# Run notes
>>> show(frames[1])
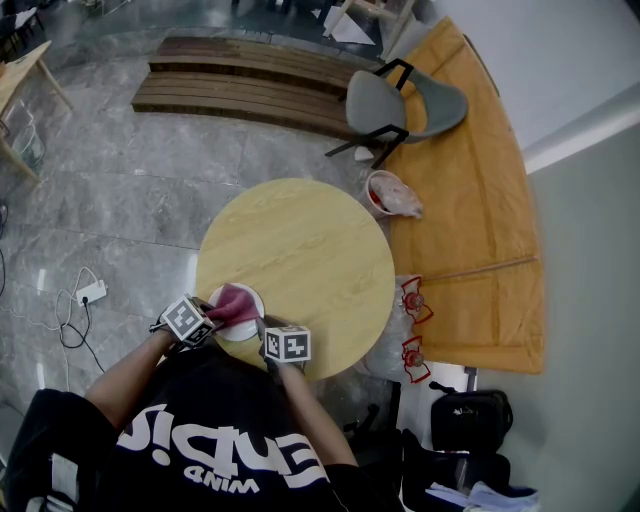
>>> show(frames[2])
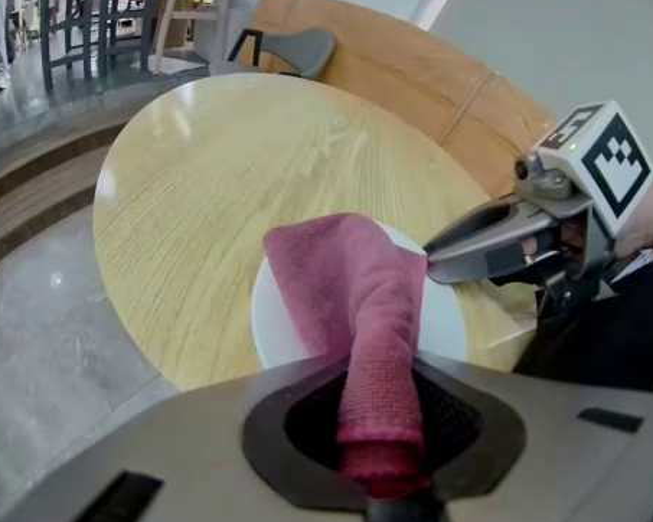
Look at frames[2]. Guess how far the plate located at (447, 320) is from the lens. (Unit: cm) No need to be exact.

15 centimetres

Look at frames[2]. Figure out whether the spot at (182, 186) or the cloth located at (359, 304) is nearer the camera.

the cloth located at (359, 304)

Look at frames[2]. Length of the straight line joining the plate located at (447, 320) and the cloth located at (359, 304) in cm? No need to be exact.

9 centimetres

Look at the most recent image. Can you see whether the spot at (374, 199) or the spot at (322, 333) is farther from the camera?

the spot at (374, 199)

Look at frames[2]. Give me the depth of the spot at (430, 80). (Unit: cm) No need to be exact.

65 centimetres

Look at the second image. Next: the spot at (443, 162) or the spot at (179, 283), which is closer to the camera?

the spot at (179, 283)

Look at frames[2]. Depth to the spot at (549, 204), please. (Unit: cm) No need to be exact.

10 centimetres

